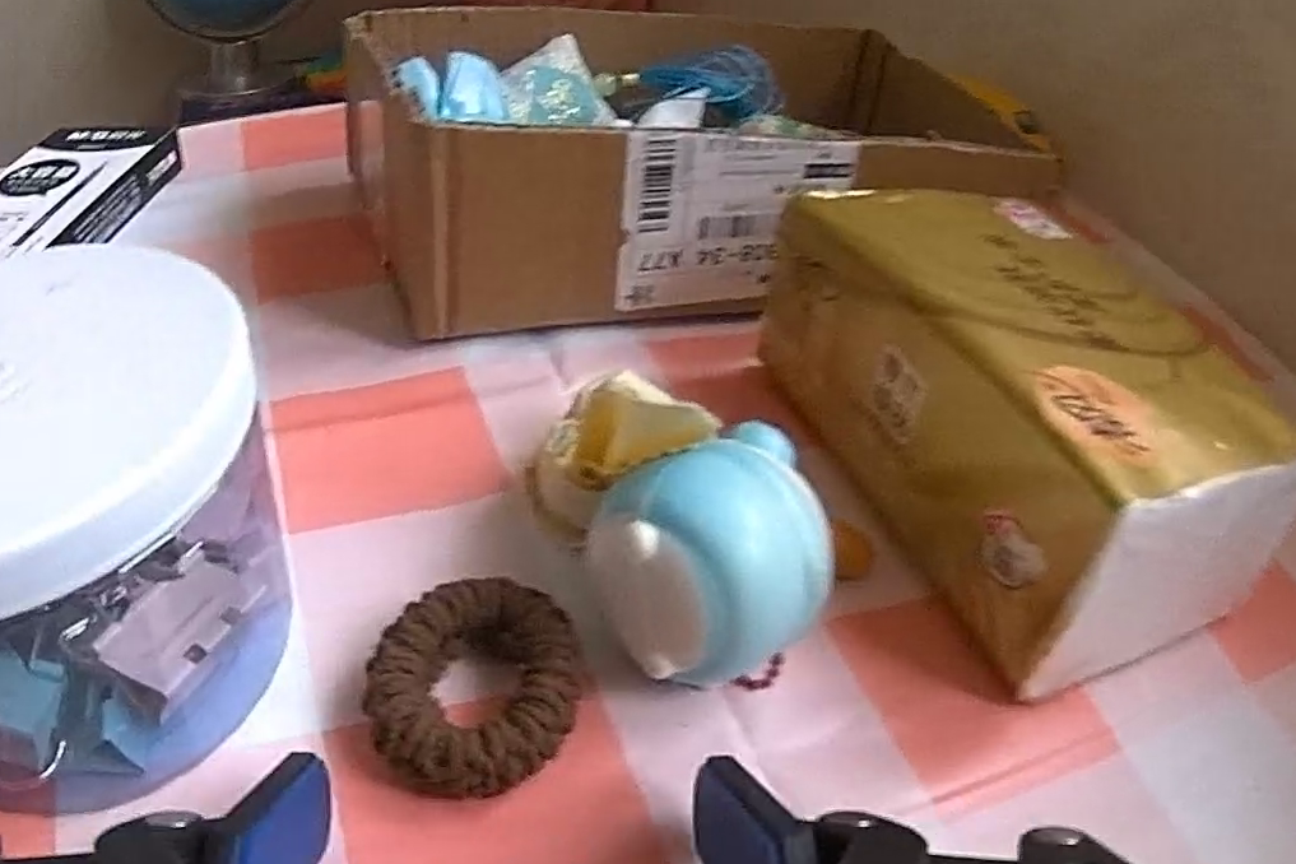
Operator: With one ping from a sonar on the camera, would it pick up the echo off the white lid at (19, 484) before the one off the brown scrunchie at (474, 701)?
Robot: yes
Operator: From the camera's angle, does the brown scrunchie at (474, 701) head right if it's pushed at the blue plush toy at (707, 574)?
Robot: yes
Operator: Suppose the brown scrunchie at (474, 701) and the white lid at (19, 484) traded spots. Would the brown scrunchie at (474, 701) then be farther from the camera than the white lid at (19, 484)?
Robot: no
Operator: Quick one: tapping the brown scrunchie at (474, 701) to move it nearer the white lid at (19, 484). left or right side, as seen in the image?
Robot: right
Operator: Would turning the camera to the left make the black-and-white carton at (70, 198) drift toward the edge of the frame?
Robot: no
